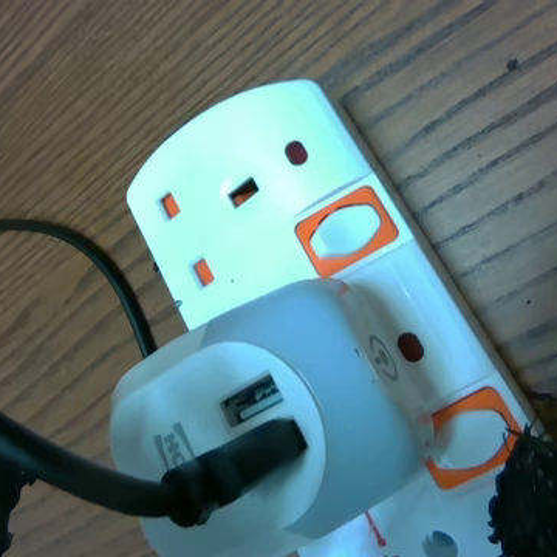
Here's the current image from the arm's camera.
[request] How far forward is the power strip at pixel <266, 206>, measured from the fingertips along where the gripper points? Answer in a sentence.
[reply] Along the gripper's pointing direction, the power strip at pixel <266, 206> lies ahead of the fingertips by 5 cm.
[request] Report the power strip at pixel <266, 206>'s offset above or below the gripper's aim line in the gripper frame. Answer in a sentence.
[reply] The gripper's vertical error to the power strip at pixel <266, 206>, expressed in its own frame, is 3 cm up.
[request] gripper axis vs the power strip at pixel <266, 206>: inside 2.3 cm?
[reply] No.
